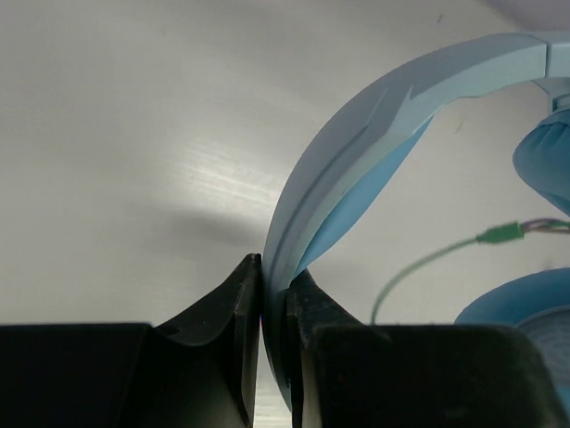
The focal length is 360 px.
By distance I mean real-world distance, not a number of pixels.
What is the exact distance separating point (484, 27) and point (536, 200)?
0.833 ft

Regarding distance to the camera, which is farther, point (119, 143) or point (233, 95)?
point (233, 95)

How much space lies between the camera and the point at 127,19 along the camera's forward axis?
0.982 ft

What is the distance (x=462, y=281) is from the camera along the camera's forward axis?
1.463 ft

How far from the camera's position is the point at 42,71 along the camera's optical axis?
10.68 inches

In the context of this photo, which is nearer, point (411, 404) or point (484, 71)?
point (411, 404)

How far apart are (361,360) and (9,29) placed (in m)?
0.343

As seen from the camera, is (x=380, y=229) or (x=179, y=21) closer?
(x=179, y=21)

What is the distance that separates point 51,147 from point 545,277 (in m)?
0.336

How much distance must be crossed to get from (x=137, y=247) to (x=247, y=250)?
0.094 metres

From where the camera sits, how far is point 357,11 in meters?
0.402

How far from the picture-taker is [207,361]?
5.2cm

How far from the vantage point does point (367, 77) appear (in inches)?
15.80

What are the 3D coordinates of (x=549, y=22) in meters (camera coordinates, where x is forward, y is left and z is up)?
(0.522, -0.381, 0.275)

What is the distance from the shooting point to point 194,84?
1.047ft

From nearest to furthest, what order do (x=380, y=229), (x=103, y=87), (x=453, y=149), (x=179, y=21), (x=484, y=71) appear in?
(x=484, y=71) → (x=103, y=87) → (x=179, y=21) → (x=380, y=229) → (x=453, y=149)

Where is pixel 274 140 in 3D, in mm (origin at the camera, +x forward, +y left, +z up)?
(349, 10, 70)

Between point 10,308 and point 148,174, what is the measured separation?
0.447ft

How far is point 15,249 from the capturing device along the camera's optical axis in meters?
0.257

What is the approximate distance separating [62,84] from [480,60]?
291mm

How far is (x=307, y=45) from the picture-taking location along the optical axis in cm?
37.1

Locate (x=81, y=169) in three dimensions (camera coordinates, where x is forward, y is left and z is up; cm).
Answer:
(27.8, 15.6, 3.4)

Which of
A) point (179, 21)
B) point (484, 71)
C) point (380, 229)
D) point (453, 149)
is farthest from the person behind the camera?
point (453, 149)
